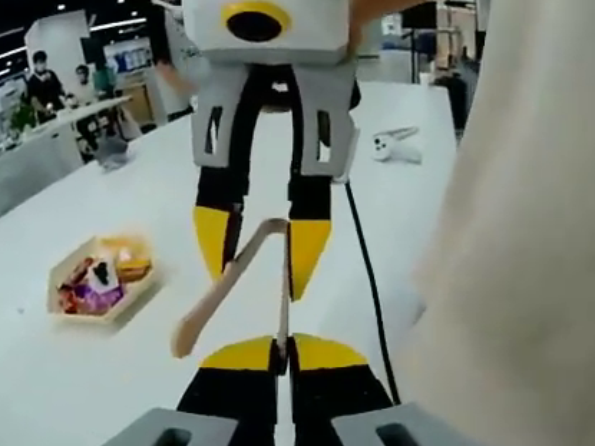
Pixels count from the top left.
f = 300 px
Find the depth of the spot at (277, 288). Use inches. about 15.9 inches
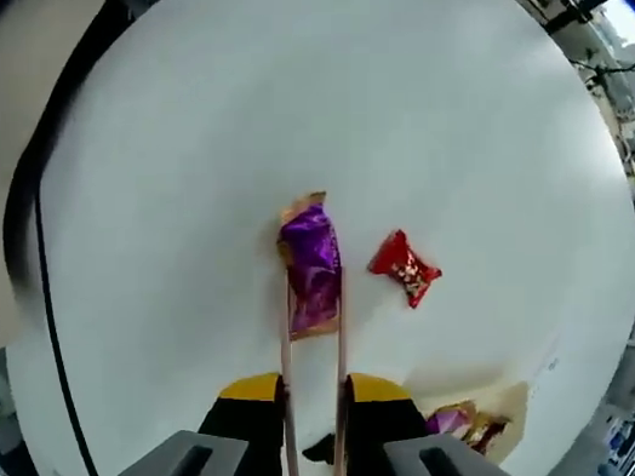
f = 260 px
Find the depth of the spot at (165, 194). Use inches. about 5.5 inches
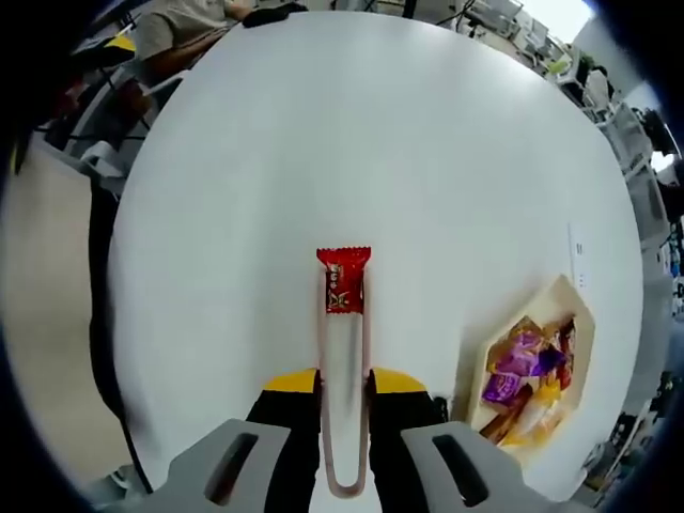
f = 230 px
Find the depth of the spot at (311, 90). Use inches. about 7.4 inches
